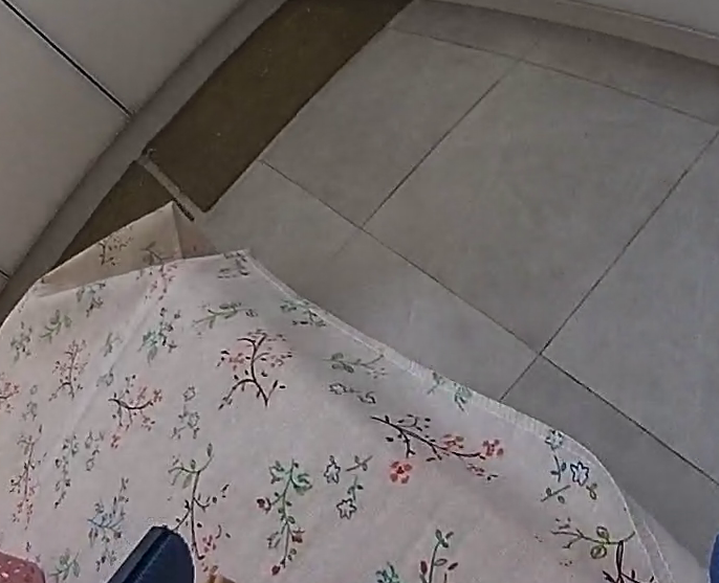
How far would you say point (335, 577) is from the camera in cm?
25.1

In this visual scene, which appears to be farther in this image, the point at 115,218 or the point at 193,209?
the point at 115,218

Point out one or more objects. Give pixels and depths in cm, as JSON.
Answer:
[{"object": "grey tiled floor", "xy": [674, 248], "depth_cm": 52.4}]

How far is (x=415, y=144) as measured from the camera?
0.794 m

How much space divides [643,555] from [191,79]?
1263mm

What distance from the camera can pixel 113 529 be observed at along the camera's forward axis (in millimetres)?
350

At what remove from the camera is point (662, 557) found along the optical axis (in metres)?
0.183

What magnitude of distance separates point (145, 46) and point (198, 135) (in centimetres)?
22.4

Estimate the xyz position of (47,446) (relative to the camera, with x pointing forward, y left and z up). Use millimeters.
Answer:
(444, 242, -111)

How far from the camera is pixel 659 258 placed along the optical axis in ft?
1.735

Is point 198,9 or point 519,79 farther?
point 198,9

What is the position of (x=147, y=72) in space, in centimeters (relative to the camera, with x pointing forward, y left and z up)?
(118.5, 42.8, 43.5)

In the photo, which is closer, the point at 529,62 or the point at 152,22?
the point at 529,62

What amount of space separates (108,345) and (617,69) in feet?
1.981

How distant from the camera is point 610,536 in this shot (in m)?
0.214

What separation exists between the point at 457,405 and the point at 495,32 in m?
0.690

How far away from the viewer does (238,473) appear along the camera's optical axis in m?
0.311

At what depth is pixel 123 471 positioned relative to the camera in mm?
369
